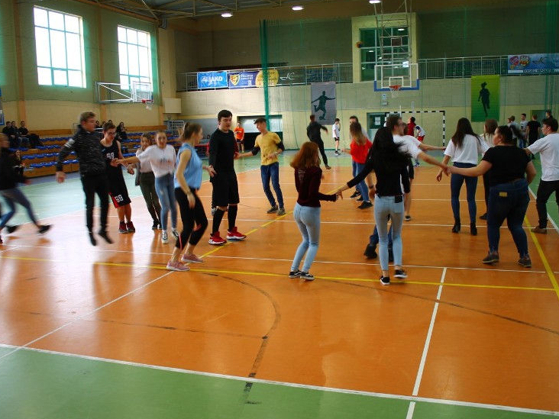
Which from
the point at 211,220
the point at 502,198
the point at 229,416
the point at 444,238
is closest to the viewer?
the point at 229,416

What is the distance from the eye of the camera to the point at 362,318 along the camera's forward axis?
5486mm

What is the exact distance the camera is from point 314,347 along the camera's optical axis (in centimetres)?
480

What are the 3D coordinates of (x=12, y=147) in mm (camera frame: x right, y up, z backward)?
(-11463, 2656, -23458)

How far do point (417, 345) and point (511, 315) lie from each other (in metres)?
1.27

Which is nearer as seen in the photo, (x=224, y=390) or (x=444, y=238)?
(x=224, y=390)

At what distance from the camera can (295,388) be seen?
4073 millimetres

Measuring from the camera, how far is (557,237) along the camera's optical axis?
346 inches

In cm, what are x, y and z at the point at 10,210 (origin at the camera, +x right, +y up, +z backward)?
(-482, -1, -978)

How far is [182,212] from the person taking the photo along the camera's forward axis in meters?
7.13

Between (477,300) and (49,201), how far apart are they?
12.4m

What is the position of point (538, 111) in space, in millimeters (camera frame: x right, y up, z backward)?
(14514, 5475, -31036)

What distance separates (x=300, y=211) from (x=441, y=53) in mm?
31704

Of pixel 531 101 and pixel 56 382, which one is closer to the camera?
pixel 56 382

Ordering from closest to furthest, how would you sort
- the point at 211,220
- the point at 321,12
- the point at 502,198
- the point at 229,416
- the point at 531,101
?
the point at 229,416 < the point at 502,198 < the point at 211,220 < the point at 531,101 < the point at 321,12

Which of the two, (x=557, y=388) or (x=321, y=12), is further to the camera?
(x=321, y=12)

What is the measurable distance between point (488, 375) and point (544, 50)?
31.0 metres

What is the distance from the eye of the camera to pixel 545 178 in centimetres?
887

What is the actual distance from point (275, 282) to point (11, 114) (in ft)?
75.3

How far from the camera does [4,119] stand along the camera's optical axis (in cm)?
2495

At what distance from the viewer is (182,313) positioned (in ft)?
18.9

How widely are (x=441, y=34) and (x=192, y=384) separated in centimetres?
3472

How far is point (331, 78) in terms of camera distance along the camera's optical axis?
34.5 m
